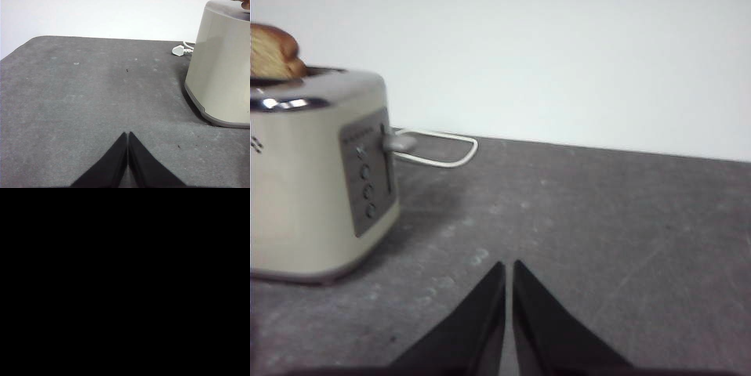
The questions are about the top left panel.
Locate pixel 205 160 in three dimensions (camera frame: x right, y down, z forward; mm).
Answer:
(108, 93, 251)

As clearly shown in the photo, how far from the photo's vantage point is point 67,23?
670mm

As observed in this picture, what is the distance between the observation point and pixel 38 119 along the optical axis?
0.992ft

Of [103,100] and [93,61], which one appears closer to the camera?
[103,100]

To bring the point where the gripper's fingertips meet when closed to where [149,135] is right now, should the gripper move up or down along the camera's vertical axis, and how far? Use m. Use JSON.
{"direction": "down", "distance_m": 0.037}

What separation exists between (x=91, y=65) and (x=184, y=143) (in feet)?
1.064

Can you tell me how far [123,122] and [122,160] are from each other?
21.5cm

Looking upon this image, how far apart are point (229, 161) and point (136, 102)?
0.602ft

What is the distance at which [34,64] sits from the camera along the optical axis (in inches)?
18.73

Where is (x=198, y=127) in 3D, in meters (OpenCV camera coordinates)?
(0.121, 0.057, 0.308)

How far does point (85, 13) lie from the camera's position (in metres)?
0.655

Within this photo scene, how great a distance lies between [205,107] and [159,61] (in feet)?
0.879

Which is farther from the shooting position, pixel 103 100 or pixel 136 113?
pixel 103 100

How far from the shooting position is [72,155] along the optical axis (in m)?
0.247

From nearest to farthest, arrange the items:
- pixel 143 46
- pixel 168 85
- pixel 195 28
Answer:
pixel 168 85
pixel 143 46
pixel 195 28

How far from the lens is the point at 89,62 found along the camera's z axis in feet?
1.664

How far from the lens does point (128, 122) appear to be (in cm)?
30.9

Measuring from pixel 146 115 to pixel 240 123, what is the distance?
152mm

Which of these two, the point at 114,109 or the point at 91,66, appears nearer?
the point at 114,109

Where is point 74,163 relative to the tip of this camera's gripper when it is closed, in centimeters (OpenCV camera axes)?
(-7.2, 6.3, 11.3)

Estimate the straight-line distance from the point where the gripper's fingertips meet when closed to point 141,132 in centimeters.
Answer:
17.2

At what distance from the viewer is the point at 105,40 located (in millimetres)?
687

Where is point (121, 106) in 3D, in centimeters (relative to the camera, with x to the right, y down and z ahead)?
(-1.4, 2.3, 34.7)

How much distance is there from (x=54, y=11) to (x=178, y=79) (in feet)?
1.685

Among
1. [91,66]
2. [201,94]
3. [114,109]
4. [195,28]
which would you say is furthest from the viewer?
[195,28]

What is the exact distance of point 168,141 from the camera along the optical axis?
277 mm

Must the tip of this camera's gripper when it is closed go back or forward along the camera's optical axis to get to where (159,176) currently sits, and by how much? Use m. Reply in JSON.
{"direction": "back", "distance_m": 0.052}
